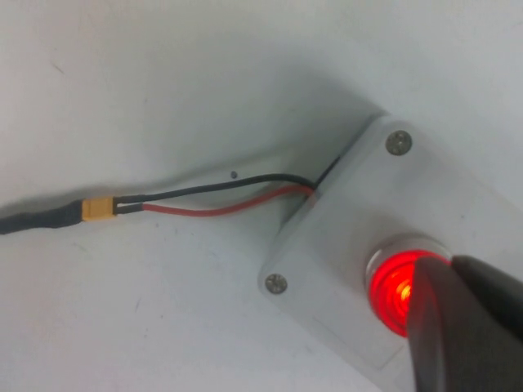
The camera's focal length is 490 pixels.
Q1. I'm curious how wide the yellow connector is.
A1. 1.5cm

Q2. Tell me how far it is between the yellow connector seen at (98,211) and the box seen at (328,237).
A2. 12.8cm

Q3. Which one is deeper in the image, the box or the yellow connector?
A3. the yellow connector

Q4. Say the depth of the glowing button.
A4. 14.1cm

